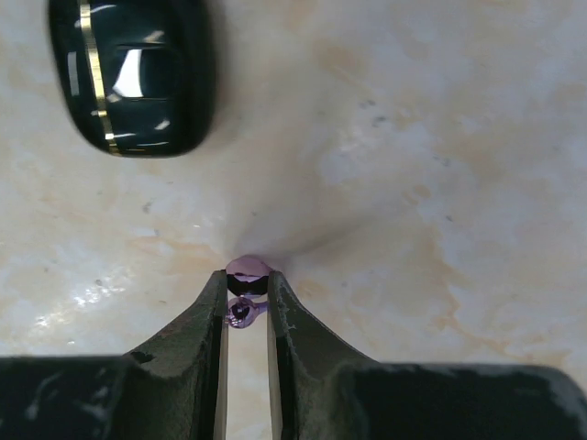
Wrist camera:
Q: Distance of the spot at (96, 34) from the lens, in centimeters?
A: Close to 9.5 centimeters.
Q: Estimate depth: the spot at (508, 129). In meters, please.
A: Close to 0.133 meters.
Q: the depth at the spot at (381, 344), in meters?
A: Estimated at 0.181 meters.
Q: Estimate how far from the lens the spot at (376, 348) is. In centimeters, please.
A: It's about 18.2 centimeters away.
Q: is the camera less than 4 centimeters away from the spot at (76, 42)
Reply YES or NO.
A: NO
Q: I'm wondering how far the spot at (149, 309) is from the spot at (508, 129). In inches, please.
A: ~6.1 inches
